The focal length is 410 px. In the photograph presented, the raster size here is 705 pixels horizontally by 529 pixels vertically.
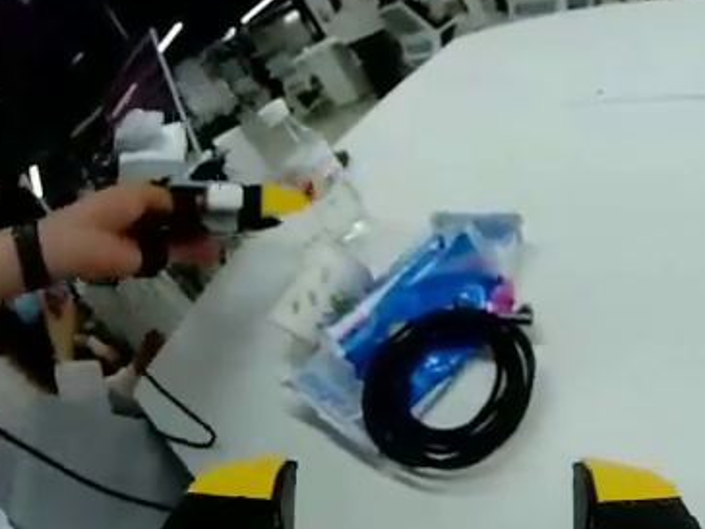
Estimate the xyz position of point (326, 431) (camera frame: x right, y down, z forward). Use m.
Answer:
(-0.023, 0.126, 0.295)

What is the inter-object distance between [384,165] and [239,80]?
15.665 ft

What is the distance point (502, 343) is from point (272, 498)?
188 millimetres

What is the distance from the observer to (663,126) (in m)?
0.319

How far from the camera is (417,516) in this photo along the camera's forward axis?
207mm

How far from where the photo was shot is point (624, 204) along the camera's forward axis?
0.930 ft

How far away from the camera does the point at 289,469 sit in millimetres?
102

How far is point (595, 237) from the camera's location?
0.280 metres

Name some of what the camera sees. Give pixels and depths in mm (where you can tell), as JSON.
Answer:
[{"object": "bottle", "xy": [314, 181], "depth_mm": 432}, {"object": "coiled black cable", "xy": [454, 388]}, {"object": "blue packet", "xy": [415, 287], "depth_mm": 298}]

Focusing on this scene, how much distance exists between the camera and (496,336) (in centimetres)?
24.4

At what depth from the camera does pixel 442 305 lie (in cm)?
29.2

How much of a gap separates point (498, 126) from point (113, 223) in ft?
1.514

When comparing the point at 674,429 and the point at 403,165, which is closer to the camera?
the point at 674,429

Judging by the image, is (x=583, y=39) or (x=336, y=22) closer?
(x=583, y=39)

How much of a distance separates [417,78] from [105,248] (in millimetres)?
807

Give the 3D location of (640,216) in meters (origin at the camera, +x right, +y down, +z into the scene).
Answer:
(0.224, -0.040, 0.265)

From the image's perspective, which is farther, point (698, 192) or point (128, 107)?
point (128, 107)

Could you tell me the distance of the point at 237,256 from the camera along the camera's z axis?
650 mm
